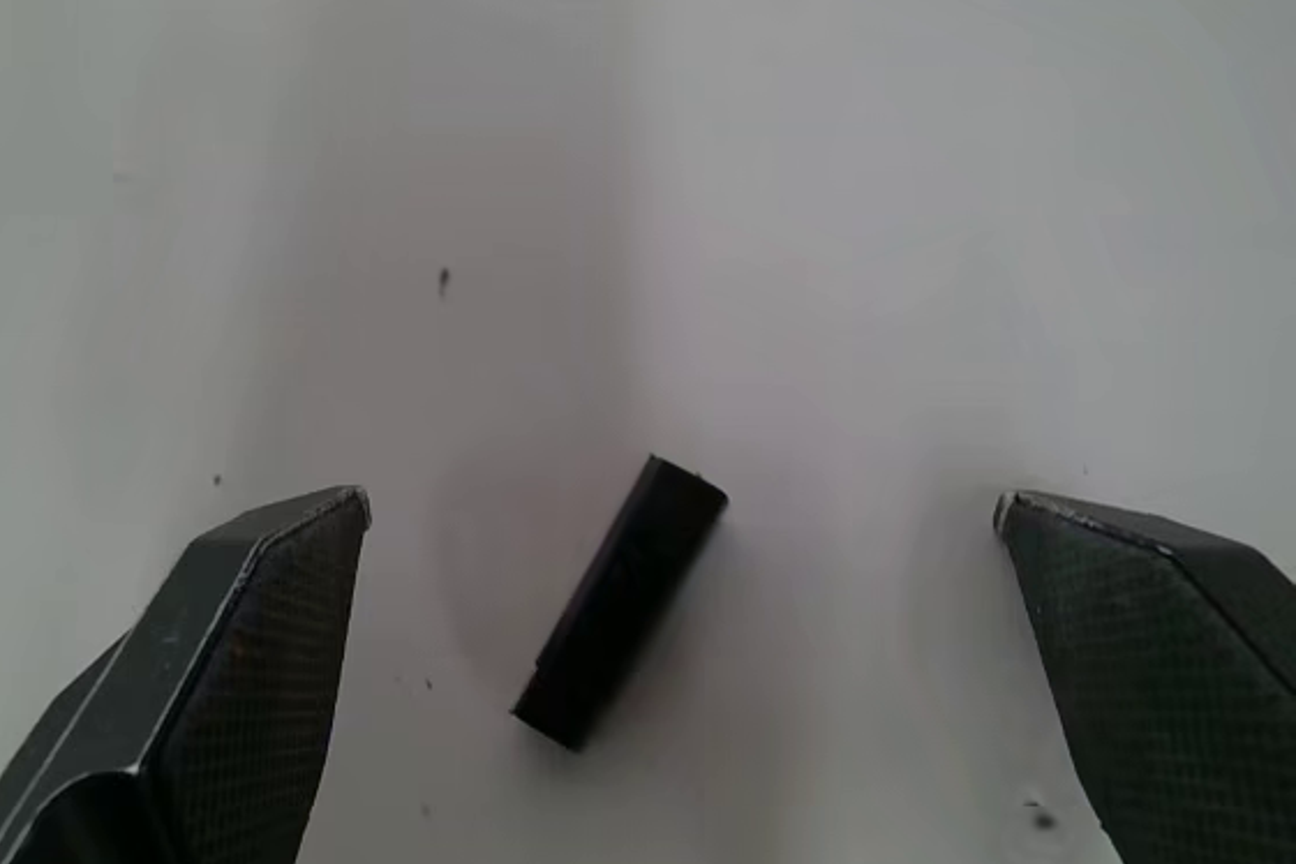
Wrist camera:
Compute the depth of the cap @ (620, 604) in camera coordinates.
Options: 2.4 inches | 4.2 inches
4.2 inches

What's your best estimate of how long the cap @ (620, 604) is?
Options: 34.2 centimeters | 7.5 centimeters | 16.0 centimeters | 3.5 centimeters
3.5 centimeters

